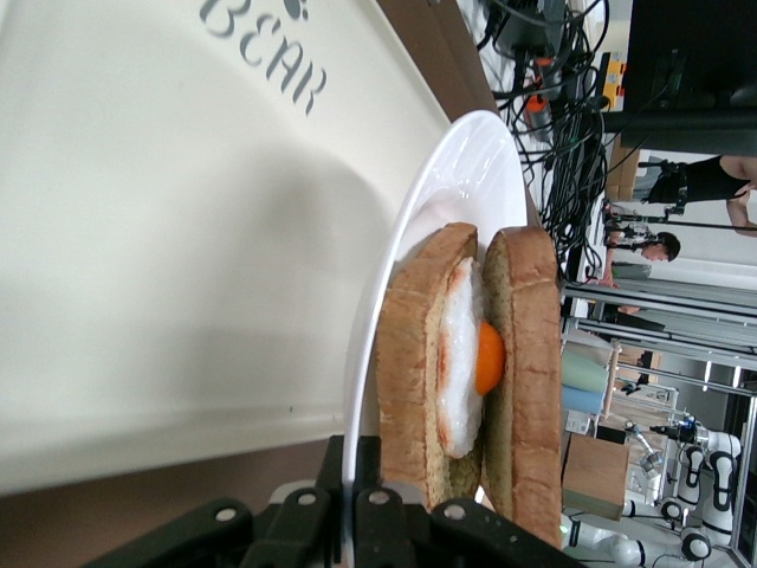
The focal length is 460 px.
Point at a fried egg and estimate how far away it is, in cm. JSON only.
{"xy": [472, 365], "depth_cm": 19.2}
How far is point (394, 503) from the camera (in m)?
0.116
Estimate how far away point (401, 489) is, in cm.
13.8
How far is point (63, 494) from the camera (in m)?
0.168
